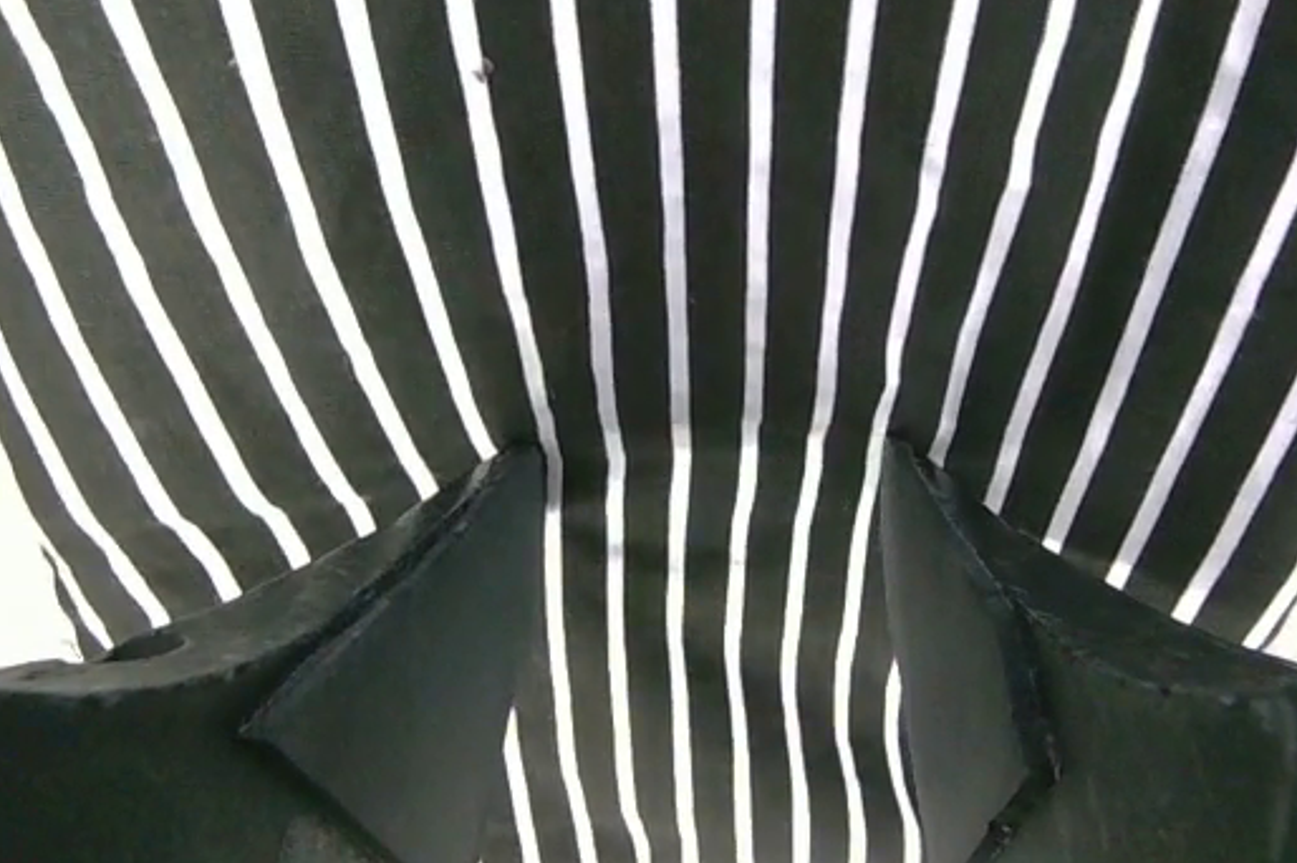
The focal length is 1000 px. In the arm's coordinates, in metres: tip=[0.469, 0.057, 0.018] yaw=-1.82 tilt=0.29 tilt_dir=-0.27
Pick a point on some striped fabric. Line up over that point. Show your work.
Striped fabric: at (692, 114)
Going straight down, the gripper lands at: (708, 460)
Error right in the picture: about 0.000 m
Error up in the picture: about 0.055 m
Picture right, in the arm's axes = (cos(yaw), sin(yaw)) = (cos(-1.82), sin(-1.82)) = (-0.247, -0.969)
Picture up, in the arm's axes = (-sin(yaw), cos(yaw)) = (0.969, -0.247)
Move = error right * picture right + error up * picture up = 0.000 * (-0.247, -0.969) + 0.055 * (0.969, -0.247) = (0.053, -0.014) m
Target = tip + move = (0.469, 0.057) + (0.053, -0.014) = (0.522, 0.043) m
Length of the move = sqrt(0.053^2 + (-0.014)^2) = 0.055 m
Lined up before moving (within 0.02 m)? 0.055 >= 0.02, so no
